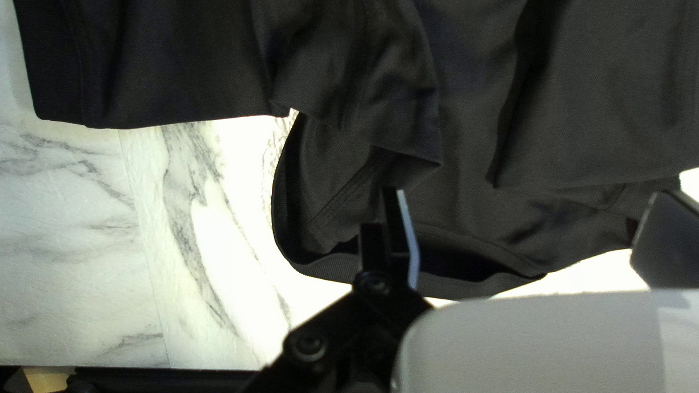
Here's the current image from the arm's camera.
Operator: Distance of pixel <169, 35> from the lens?
Robot: I'd estimate 9.1 in.
Operator: Would you say pixel <414, 32> lies more than 20 in from where the camera is? Yes or no?
Robot: No.
Operator: Which one's nearer, pixel <553, 16> or pixel <471, 214>?
Robot: Pixel <553, 16>.
